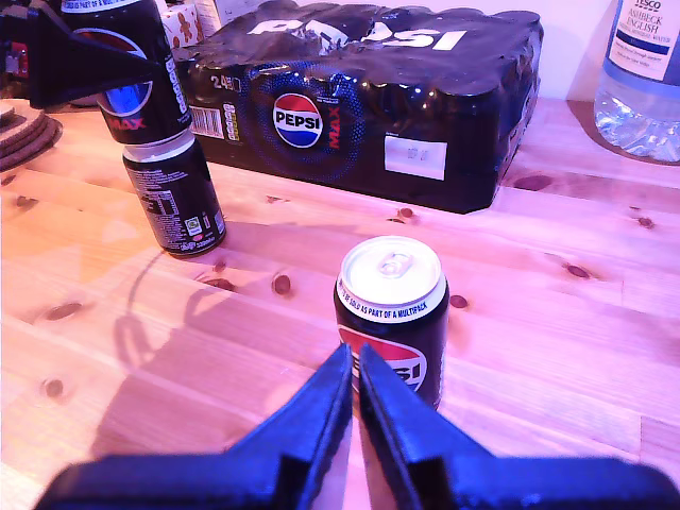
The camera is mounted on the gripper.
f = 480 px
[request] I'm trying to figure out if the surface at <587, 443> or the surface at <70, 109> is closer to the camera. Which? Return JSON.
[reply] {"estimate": "surface at <587, 443>"}
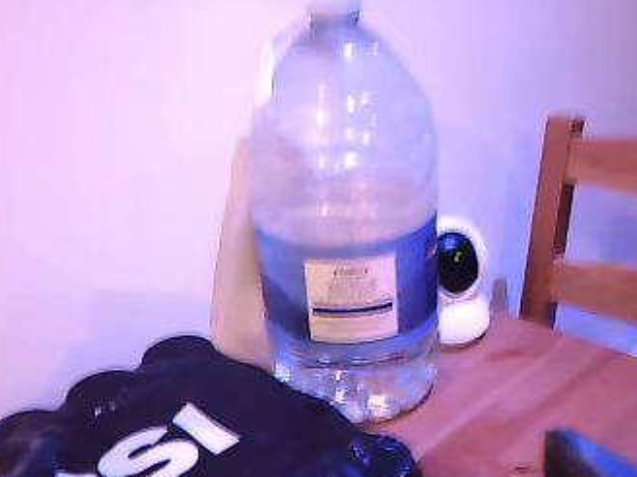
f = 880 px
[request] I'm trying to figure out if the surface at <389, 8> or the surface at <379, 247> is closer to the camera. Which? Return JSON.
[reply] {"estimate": "surface at <379, 247>"}
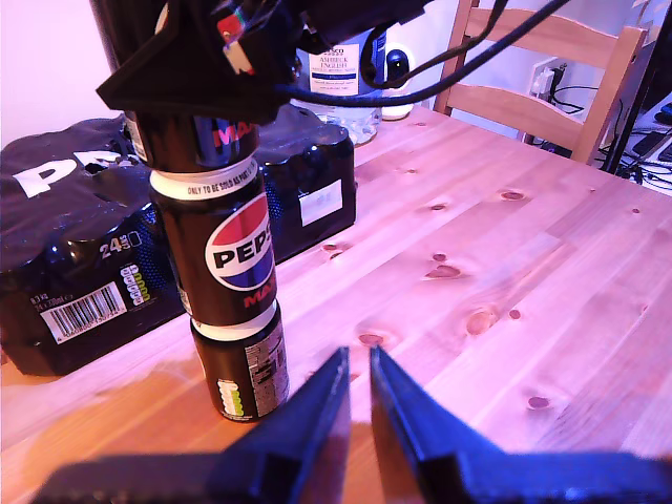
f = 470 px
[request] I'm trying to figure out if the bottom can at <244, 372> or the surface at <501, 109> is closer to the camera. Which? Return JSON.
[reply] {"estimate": "bottom can at <244, 372>"}
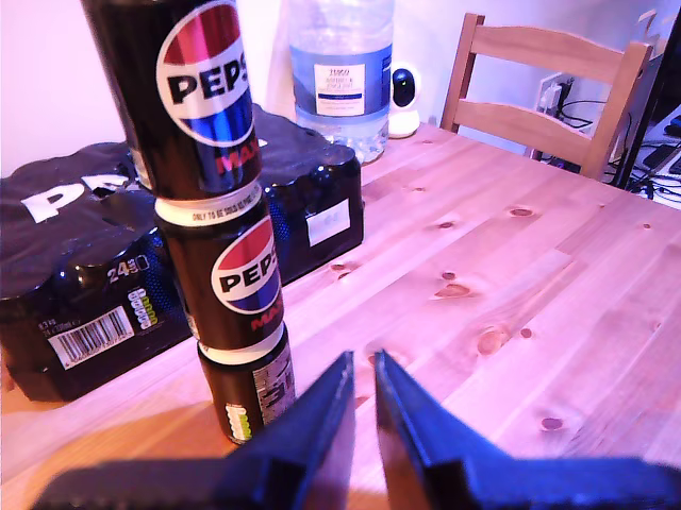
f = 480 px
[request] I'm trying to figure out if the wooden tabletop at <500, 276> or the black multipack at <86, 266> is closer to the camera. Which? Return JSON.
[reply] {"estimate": "black multipack"}
